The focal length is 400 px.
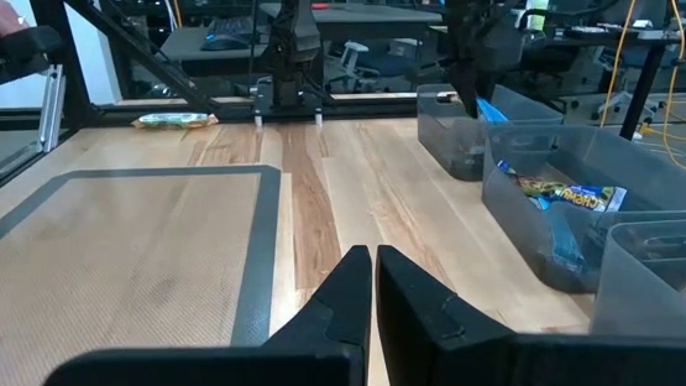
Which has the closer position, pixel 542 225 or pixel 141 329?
pixel 141 329

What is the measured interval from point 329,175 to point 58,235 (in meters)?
0.311

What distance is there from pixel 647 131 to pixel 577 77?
2.301ft

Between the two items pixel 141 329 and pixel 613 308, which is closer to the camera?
pixel 613 308

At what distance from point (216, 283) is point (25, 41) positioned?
372mm

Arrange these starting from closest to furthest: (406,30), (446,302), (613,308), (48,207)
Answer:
(446,302) → (613,308) → (48,207) → (406,30)

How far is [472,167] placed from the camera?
0.515m

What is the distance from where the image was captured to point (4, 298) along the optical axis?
1.038 feet

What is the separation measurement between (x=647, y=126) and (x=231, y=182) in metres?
3.915

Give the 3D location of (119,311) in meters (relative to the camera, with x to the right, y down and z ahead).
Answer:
(-0.175, 0.092, 0.307)

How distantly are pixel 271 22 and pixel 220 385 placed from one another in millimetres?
730

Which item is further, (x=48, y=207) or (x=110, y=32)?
(x=110, y=32)

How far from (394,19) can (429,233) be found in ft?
2.917

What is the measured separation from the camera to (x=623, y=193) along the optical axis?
1.289 ft

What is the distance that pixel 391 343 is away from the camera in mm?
83

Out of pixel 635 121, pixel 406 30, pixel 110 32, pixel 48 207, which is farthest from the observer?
pixel 635 121

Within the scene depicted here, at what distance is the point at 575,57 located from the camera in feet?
11.320

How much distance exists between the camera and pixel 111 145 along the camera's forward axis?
2.043 ft

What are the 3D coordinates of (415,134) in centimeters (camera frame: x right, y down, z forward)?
(12.3, -9.9, 68.3)

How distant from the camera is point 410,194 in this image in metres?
0.489

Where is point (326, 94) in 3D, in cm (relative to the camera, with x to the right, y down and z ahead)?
(-3.1, -18.7, 76.4)

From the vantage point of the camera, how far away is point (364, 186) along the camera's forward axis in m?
0.508

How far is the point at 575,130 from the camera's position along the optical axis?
49.1 centimetres
